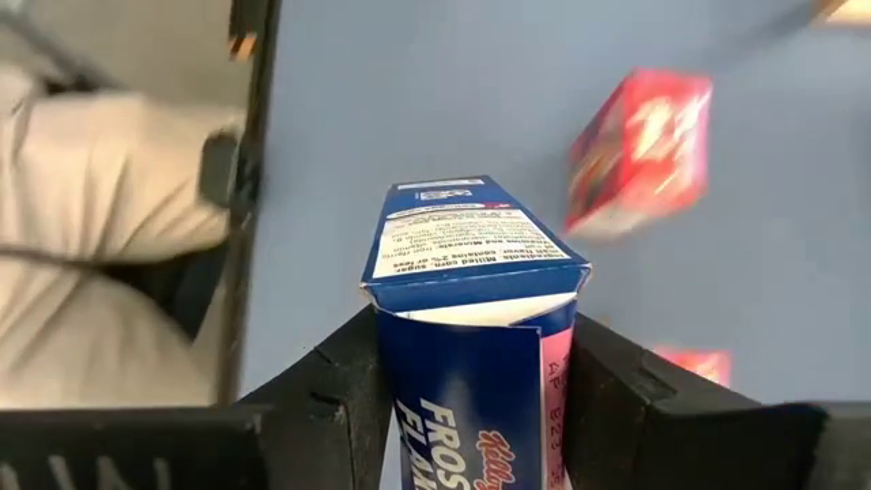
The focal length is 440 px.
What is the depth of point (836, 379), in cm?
34.2
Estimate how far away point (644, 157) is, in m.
0.238
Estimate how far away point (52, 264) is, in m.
0.544
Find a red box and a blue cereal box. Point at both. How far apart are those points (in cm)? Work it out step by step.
Red box: at (640, 150), depth ~ 23.9 cm
Blue cereal box: at (472, 276), depth ~ 8.0 cm
Offset in the image plane ~ 12.0 cm
Depth offset = 23.9 - 8.0 = 15.9 cm
Straight-line distance = sqrt(offset in the image plane**2 + depth offset**2) = sqrt(12.0**2 + 15.9**2) = 19.9 cm
